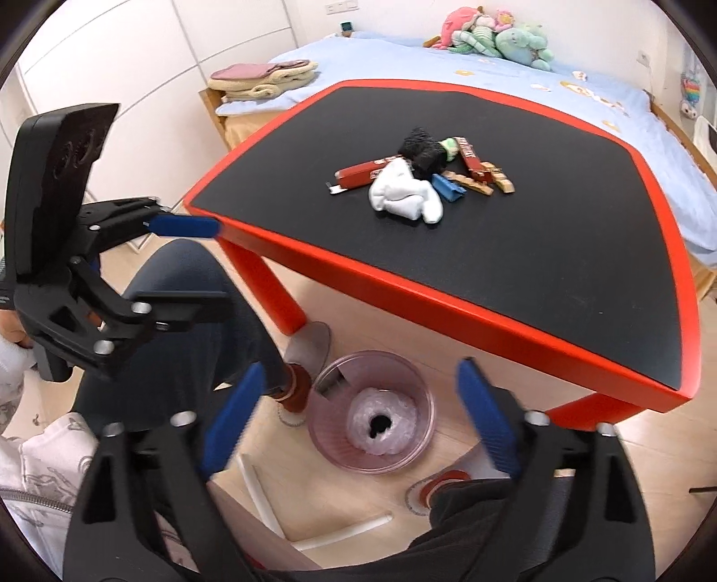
* **the spot at (x=394, y=290) depth (mm):** 213
* **lens-to-spot at (x=187, y=379) distance (mm):** 228
* **further back: the red table leg seen at (x=274, y=300) or the spot at (x=291, y=222):** red table leg seen at (x=274, y=300)
